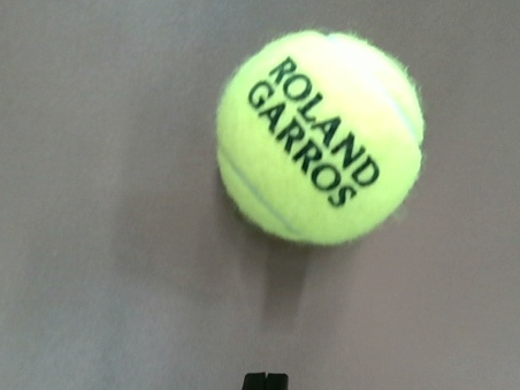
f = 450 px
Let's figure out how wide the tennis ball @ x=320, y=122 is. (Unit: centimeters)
around 6.2 centimeters
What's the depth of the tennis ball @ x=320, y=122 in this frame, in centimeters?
around 12.1 centimeters
